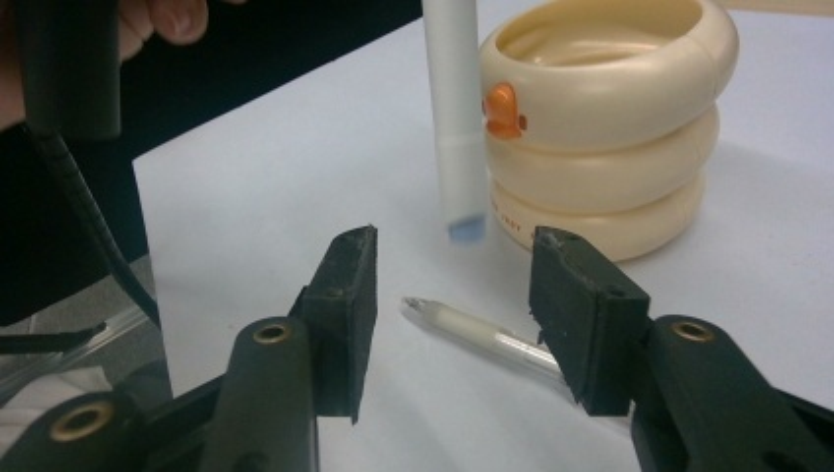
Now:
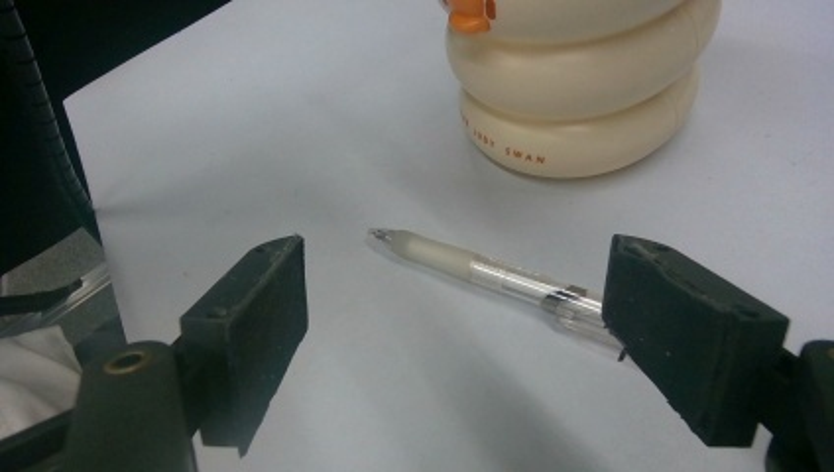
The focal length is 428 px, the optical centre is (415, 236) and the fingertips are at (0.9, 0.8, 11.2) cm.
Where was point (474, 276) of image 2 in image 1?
[498, 348]
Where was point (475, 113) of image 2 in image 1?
[505, 202]
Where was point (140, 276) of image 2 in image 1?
[188, 326]
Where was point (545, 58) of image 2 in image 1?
[569, 162]
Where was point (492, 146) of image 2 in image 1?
[518, 230]
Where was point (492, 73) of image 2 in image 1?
[522, 171]
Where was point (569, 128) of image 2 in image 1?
[589, 220]
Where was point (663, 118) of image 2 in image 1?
[673, 215]
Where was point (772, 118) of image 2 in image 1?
[774, 221]
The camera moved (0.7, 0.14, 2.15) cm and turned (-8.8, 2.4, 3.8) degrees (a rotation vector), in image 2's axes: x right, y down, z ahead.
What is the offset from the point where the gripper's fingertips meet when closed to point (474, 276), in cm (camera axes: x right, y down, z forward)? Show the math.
Same point in image 1: (498, 348)
Lens distortion: small
Without the rotation = (498, 348) rotated by (8.8, -2.4, -3.8) degrees = (482, 275)
Shift in x = 482 − 474 = 8 px, too small to triangulate
Depth ≈ 16.9 cm
Right of the camera = (x − centre x) × depth / focal length = (474 − 415) × 16.9 / 428 = 2.3 cm
Down from the camera = (y − centre y) × depth / focal length = (276 − 236) × 16.9 / 428 = 1.6 cm
Offset = (right, down, depth) − fingertips = (2.3, 1.6, 16.9) − (0.9, 0.8, 11.2) = (1.4, 0.8, 5.7) cm
Between the fingers? no
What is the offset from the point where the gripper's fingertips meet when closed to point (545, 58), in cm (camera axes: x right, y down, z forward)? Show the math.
Same point in image 1: (569, 162)
Lens distortion: small
Without the rotation = (569, 162) rotated by (8.8, -2.4, -3.8) degrees = (547, 84)
Shift in y = 84 − 58 = 26 px
Pixels from centre = 84 − 236 = -152 px
Depth = (focal length × move down − pixels from centre × move ahead) / shift = (428 × 0.14 − (-152) × 2.15) / 26 = (59.92 − (-326.8)) / 26 = 386.72 / 26 = 14.9 cm
Right of the camera = (x − centre x) × depth / focal length = (545 − 415) × 14.9 / 428 = 4.5 cm
Down from the camera = (y − centre y) × depth / focal length = (58 − 236) × 14.9 / 428 = -6.2 cm
Offset = (right, down, depth) − fingertips = (4.5, -6.2, 14.9) − (0.9, 0.8, 11.2) = (3.6, -7.0, 3.7) cm
Between the fingers? no
